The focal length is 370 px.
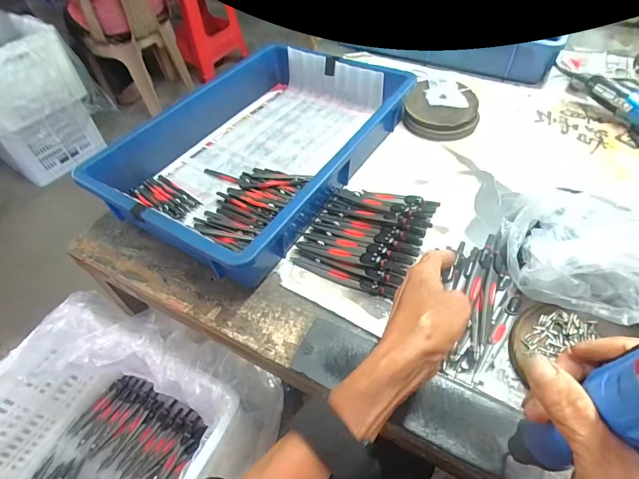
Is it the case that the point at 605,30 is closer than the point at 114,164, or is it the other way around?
the point at 114,164

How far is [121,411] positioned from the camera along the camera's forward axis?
633 millimetres

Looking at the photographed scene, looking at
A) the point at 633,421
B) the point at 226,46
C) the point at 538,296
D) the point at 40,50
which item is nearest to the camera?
the point at 633,421

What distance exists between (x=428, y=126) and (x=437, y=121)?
0.052 ft

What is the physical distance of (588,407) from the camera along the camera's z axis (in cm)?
17.6

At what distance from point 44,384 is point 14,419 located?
0.057 metres

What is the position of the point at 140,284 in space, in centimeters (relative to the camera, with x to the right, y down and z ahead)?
(-20.8, 5.2, 42.7)

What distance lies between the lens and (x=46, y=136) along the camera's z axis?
1320 millimetres

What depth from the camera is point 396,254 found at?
15.95 inches

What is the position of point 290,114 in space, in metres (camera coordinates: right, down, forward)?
(-0.050, -0.212, 0.633)

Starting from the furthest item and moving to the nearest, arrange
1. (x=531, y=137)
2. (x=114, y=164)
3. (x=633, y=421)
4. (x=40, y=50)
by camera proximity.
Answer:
(x=40, y=50) > (x=531, y=137) > (x=114, y=164) > (x=633, y=421)

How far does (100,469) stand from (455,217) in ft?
2.156

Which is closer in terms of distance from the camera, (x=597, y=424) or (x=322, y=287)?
(x=597, y=424)

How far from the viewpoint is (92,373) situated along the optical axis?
0.651m

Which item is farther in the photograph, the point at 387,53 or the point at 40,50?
the point at 40,50

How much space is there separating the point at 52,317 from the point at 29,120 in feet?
3.460

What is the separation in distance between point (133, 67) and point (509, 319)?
5.500 feet

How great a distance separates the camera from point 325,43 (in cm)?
78.3

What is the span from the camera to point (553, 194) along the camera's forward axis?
42.5 centimetres

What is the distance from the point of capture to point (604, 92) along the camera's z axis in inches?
22.52

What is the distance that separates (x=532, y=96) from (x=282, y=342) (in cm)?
59.1

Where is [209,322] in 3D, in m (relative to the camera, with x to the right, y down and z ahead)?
(-0.118, 0.089, 0.396)

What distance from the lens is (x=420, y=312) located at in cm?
24.4
